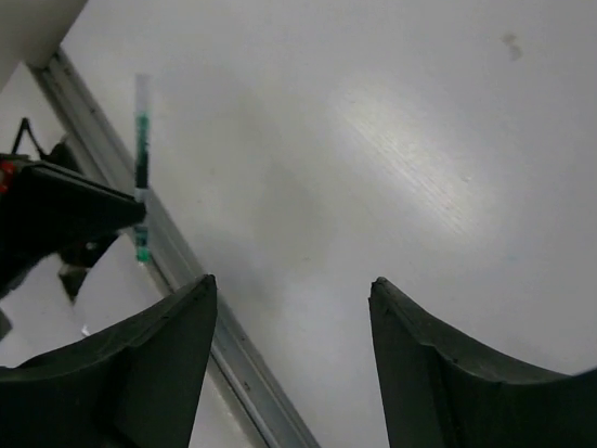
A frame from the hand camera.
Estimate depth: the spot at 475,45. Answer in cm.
about 38.5 centimetres

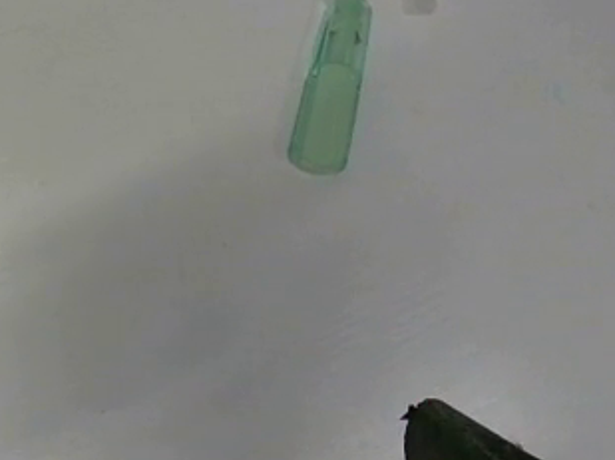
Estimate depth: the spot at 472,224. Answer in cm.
about 40.1 centimetres

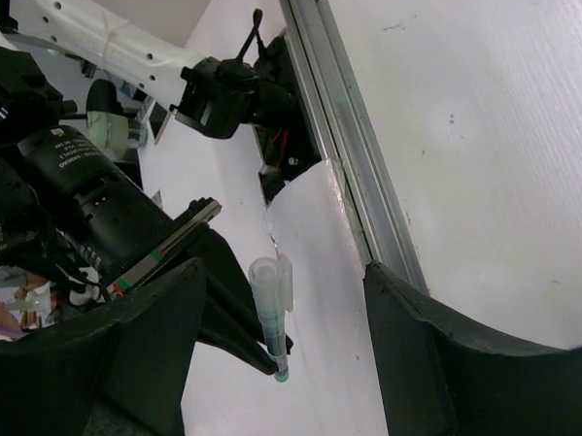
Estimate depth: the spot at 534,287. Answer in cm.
about 29.9 centimetres

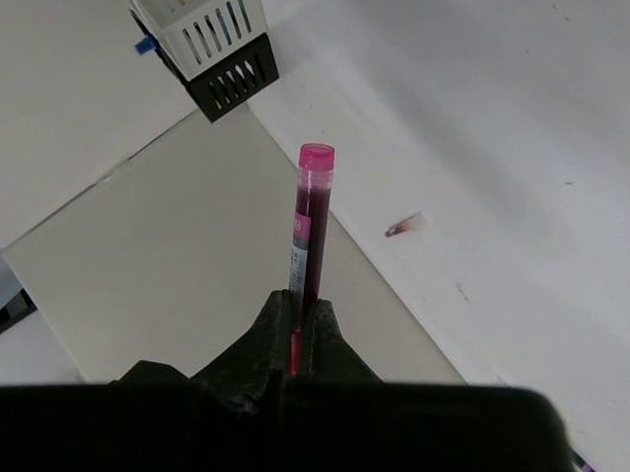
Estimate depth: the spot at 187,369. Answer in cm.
about 80.5 centimetres

